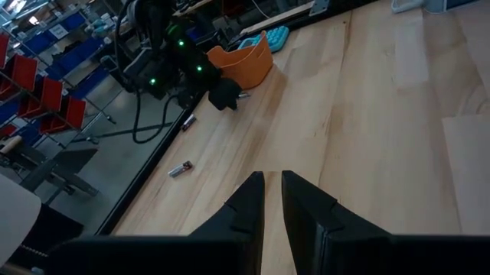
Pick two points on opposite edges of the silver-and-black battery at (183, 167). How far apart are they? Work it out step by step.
Real span ≈ 5.1 cm
Endpoints: (169, 175), (191, 163)
Apparent span = √((191 − 169)² + (175 − 163)²) = 25 px
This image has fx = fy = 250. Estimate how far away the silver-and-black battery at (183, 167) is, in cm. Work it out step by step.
Distance from the camera = focal length × real span ÷ apparent span = 250 × 5.1 ÷ 25 = 51.0 cm
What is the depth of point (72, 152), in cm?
358.1
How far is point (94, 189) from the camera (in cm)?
249.7
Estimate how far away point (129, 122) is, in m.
3.43
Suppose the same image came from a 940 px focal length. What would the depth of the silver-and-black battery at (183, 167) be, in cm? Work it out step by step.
Distance from the camera = focal length × real span ÷ apparent span = 940 × 5.1 ÷ 25 = 191.8 cm
